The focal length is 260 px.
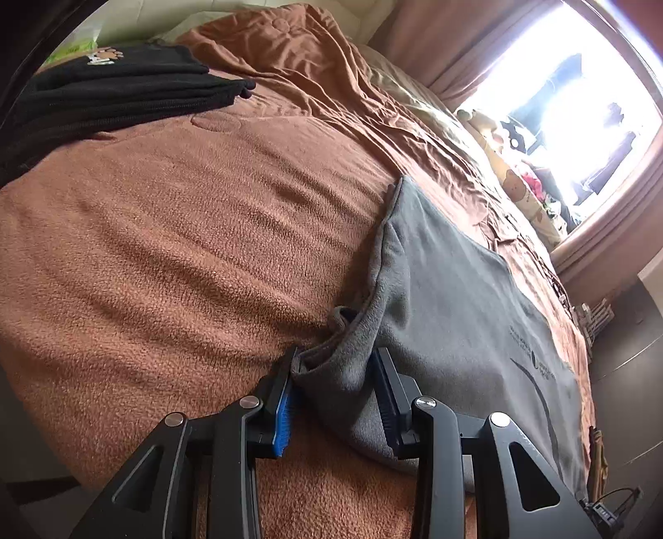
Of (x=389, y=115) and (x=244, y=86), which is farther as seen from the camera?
(x=389, y=115)

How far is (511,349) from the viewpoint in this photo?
0.236 meters

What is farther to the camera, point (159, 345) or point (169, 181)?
point (169, 181)

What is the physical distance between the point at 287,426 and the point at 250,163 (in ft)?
0.621

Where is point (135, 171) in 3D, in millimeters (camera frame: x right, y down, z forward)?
(-129, -76, 117)

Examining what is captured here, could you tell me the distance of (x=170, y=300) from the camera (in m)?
0.094

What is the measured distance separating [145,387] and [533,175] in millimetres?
2062

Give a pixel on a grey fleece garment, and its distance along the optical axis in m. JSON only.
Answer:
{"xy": [456, 290], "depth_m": 0.222}

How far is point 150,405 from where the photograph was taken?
0.222 feet

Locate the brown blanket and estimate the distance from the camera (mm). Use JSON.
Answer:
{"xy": [186, 228], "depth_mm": 120}

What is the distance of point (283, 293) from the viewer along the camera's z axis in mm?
130

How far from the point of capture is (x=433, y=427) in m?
0.062

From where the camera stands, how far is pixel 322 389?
0.098 m

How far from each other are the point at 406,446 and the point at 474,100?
77.95 inches

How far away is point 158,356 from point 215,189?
114 millimetres

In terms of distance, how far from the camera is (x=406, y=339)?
0.147 meters

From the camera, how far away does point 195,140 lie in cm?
16.6

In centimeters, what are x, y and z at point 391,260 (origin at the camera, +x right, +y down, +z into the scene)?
(4.1, -2.0, 17.6)

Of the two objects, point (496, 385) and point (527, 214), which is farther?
point (527, 214)
